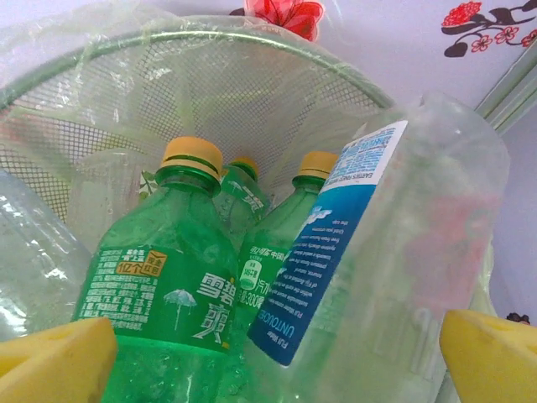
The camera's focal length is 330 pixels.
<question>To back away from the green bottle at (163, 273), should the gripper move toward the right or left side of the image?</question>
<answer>right</answer>
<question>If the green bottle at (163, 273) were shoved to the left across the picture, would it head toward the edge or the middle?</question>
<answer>the edge</answer>
